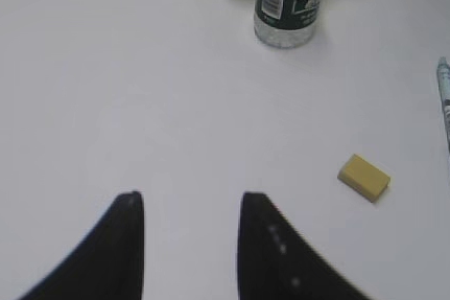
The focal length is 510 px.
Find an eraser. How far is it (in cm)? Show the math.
Position in the image: (358, 172)
Edges: (355, 189), (372, 165)
Size in pixels = √((372 − 355)² + (189 − 165)²) = 29 px
Physical size ≈ 2.3 cm
Depth = focal length × physical size ÷ size in pixels = 510 × 2.3 ÷ 29 = 40.4 cm
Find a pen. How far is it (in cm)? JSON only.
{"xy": [448, 85], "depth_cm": 44.5}
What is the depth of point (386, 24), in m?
0.508
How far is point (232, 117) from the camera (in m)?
0.438
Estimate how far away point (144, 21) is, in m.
0.523
